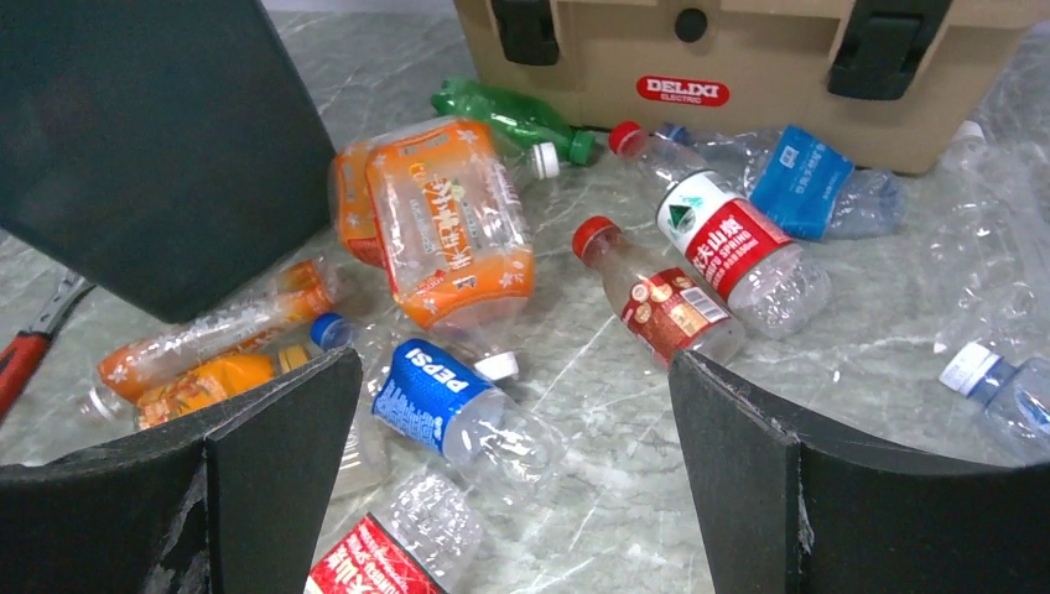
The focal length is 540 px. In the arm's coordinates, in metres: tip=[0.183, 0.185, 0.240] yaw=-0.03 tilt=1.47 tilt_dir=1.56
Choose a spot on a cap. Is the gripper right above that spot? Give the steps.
Cap: at (975, 359)
Spot straight below the gripper: (590, 528)
Offset right in the image ≈ 0.244 m
Offset up in the image ≈ 0.083 m
Image right, in the arm's axes = (cos(yaw), sin(yaw)) = (cos(-0.03), sin(-0.03)) = (1.000, -0.030)
Image up, in the arm's axes = (-sin(yaw), cos(yaw)) = (0.030, 1.000)
Move = offset right × image right + offset up × image up = 0.244 × (1.000, -0.030) + 0.083 × (0.030, 1.000) = (0.246, 0.076) m
Goal = tip + move = (0.183, 0.185) + (0.246, 0.076) = (0.429, 0.261) m
Length of the move = √(0.246² + 0.076²) = 0.257 m
Lined up (within 0.02 m)? 0.257 ≥ 0.02, so no
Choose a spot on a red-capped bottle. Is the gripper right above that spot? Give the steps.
Red-capped bottle: at (672, 314)
Spot straight below the gripper: (590, 528)
Offset right in the image ≈ 0.065 m
Offset up in the image ≈ 0.121 m
Image right, in the arm's axes = (cos(yaw), sin(yaw)) = (cos(-0.03), sin(-0.03)) = (1.000, -0.030)
Image up, in the arm's axes = (-sin(yaw), cos(yaw)) = (0.030, 1.000)
Move = offset right × image right + offset up × image up = 0.065 × (1.000, -0.030) + 0.121 × (0.030, 1.000) = (0.069, 0.119) m
Goal = tip + move = (0.183, 0.185) + (0.069, 0.119) = (0.252, 0.304) m
Length of the move = √(0.069² + 0.119²) = 0.138 m
Lined up (within 0.02 m)? 0.138 ≥ 0.02, so no
